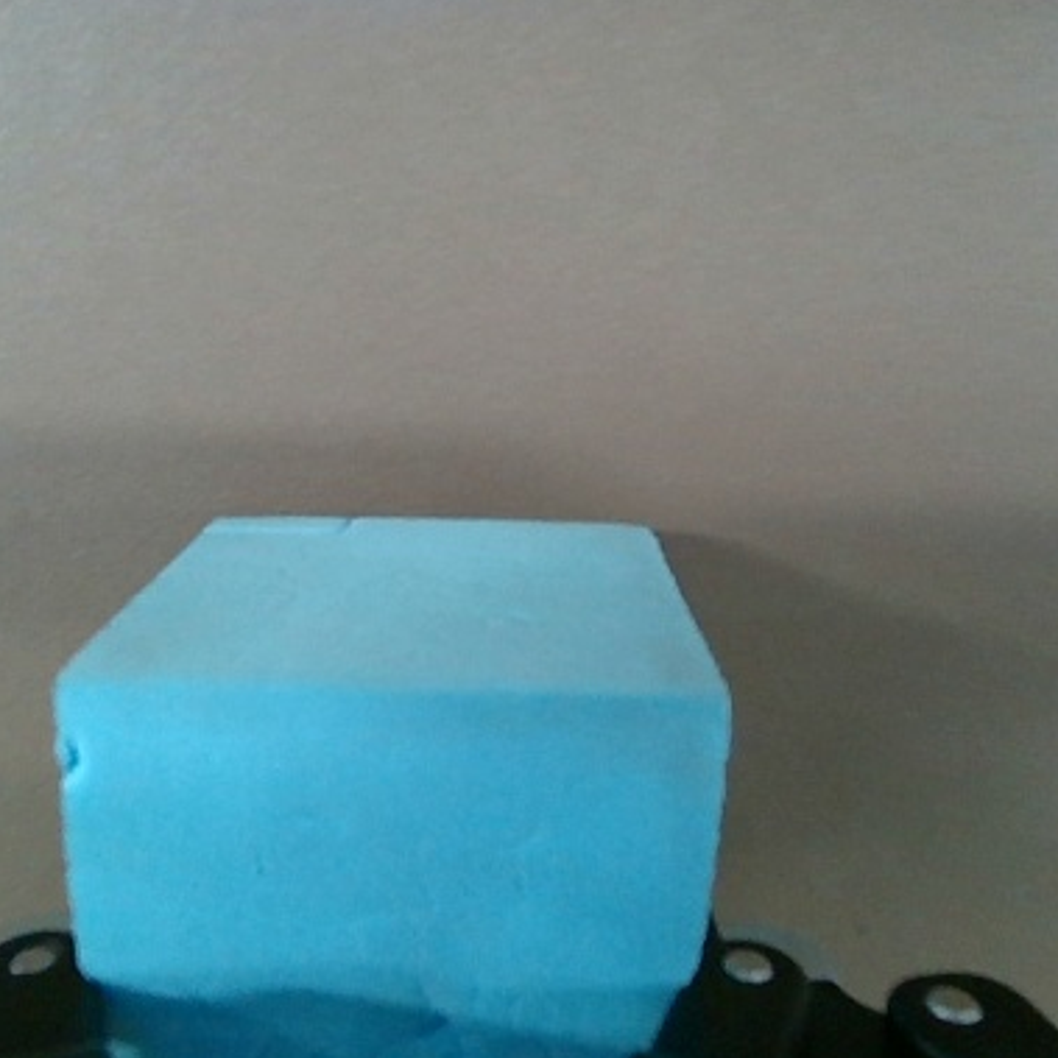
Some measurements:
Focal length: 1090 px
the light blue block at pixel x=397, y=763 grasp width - 6 cm.
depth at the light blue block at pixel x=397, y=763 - 10 cm.
